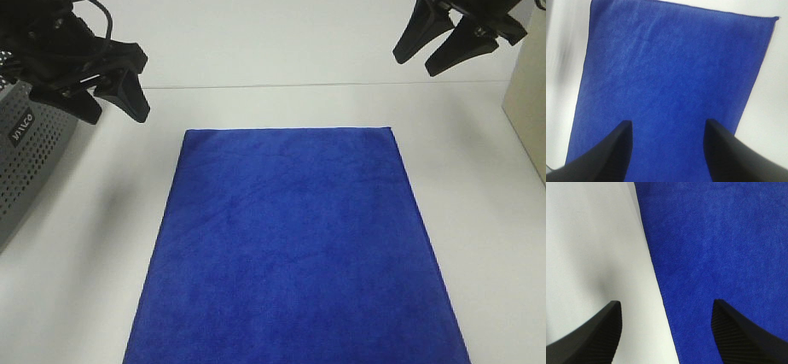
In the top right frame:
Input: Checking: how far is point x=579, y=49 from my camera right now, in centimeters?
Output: 41.9 centimeters.
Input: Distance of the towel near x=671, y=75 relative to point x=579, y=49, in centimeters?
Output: 22.9 centimeters.
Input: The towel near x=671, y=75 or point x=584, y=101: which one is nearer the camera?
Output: The towel near x=671, y=75.
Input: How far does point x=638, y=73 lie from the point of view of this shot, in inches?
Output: 14.0 inches.
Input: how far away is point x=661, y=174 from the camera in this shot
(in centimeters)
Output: 34.8 centimeters.
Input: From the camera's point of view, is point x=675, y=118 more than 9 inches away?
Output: Yes.
